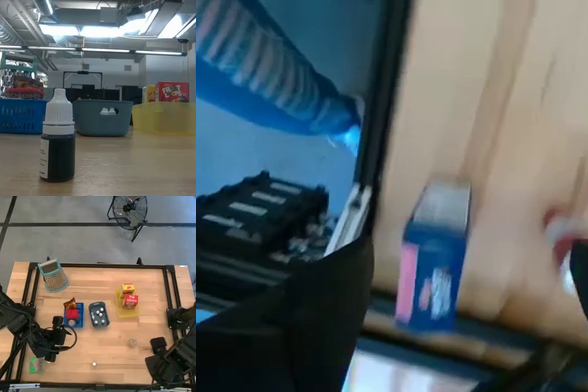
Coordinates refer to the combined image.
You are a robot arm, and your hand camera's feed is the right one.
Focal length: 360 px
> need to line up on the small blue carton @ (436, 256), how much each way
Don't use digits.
left by fifteen millimetres, down by fifty-six millimetres
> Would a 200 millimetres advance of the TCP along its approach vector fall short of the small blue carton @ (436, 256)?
no
